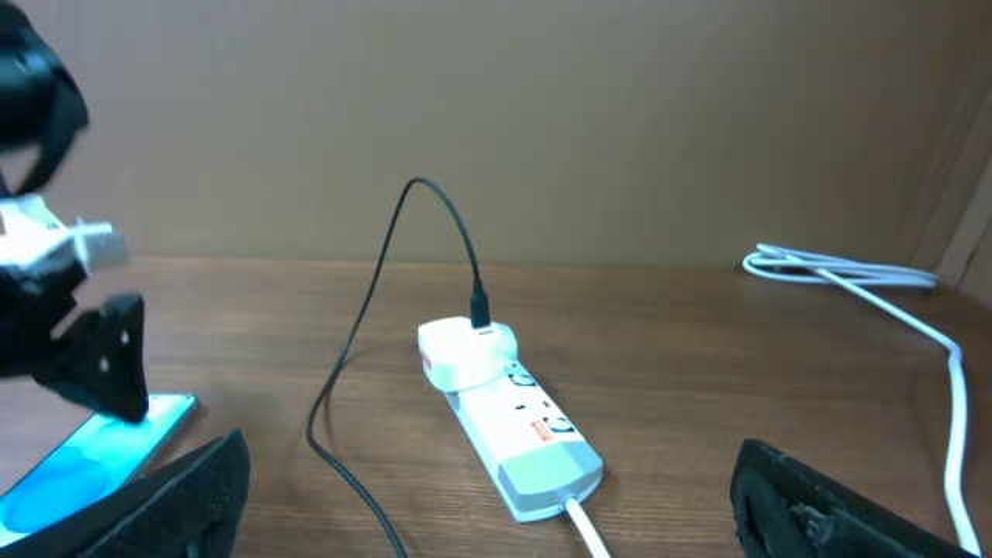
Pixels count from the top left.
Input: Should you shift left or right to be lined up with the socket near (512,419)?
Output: right
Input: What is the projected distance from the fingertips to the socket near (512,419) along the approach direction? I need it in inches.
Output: about 7.9 inches
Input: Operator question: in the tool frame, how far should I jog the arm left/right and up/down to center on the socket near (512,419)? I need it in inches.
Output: 0.5 inches right; 6.3 inches down
